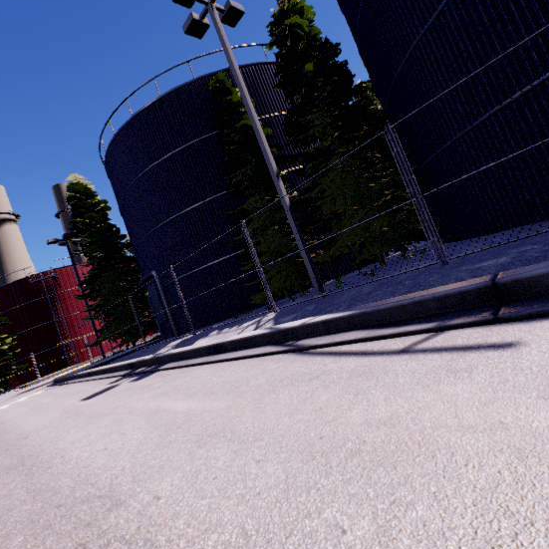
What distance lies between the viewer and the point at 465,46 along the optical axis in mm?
7629

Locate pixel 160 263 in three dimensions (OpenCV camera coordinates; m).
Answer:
(-6.43, -0.67, 18.19)

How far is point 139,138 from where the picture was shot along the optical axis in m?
17.3

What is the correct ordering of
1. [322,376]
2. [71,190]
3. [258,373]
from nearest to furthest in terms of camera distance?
1. [322,376]
2. [258,373]
3. [71,190]

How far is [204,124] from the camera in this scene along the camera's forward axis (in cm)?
1610

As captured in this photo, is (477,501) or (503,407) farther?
(503,407)

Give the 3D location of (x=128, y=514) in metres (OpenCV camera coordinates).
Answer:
(-0.89, 1.45, 2.04)

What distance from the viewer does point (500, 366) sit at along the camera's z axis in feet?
6.71

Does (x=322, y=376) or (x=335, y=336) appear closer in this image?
(x=322, y=376)

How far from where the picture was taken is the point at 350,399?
2.42 metres

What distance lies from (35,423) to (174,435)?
5922 mm

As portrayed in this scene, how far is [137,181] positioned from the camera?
1799 centimetres

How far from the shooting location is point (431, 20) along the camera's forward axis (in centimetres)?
818

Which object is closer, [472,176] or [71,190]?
[472,176]

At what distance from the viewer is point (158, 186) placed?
1713cm

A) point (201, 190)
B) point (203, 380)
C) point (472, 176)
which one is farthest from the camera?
point (201, 190)

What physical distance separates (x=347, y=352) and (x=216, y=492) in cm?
207

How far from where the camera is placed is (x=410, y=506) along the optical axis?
4.23 feet

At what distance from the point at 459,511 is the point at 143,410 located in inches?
169

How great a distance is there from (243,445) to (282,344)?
2.71 metres

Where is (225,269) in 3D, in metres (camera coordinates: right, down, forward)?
(-2.47, -0.30, 16.23)

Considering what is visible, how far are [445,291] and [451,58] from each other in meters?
8.15

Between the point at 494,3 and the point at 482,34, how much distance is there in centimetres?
58
